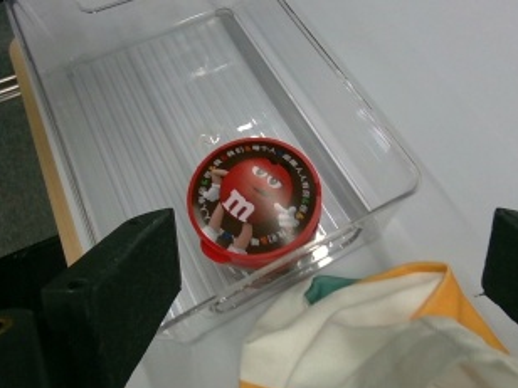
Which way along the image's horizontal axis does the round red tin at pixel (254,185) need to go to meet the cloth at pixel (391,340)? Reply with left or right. Right
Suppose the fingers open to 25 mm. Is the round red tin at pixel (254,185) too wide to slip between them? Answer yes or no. Yes
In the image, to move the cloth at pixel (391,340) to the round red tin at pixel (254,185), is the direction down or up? Up
